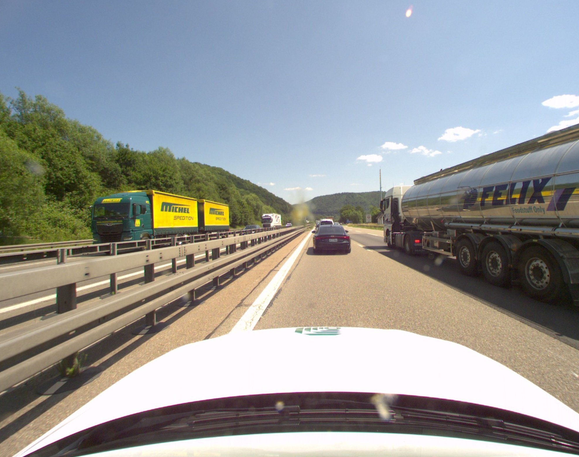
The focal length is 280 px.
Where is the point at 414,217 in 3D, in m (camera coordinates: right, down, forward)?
(5.72, -0.49, 12.35)

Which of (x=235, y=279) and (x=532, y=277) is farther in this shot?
(x=235, y=279)

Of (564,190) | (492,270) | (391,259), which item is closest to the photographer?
(564,190)

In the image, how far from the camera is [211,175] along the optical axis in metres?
75.5

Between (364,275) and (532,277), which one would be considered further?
(364,275)

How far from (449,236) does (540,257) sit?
15.1 ft

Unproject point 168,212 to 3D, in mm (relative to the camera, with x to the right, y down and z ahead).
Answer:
(-8728, -1141, 21514)

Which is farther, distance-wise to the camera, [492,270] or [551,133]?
[492,270]

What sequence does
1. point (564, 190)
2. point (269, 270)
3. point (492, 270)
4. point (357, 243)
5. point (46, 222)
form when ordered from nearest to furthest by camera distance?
point (564, 190) → point (492, 270) → point (269, 270) → point (357, 243) → point (46, 222)

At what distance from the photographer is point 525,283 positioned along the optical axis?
5.36 meters

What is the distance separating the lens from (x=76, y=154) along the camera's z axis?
3293 cm

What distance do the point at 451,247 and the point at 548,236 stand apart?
602 centimetres

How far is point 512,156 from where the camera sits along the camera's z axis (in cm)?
645

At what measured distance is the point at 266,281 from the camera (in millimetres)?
7511

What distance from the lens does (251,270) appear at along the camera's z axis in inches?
367

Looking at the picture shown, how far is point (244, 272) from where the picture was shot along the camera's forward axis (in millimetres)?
8916

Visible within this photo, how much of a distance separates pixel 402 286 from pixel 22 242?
29.7 metres

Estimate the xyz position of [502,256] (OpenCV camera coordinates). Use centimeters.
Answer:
(486, 63, 605)

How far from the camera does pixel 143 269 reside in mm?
4352

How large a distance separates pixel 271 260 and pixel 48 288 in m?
9.20

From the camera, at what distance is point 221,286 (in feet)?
23.0

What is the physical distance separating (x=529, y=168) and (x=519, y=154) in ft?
3.52

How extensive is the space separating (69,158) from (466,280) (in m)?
38.0
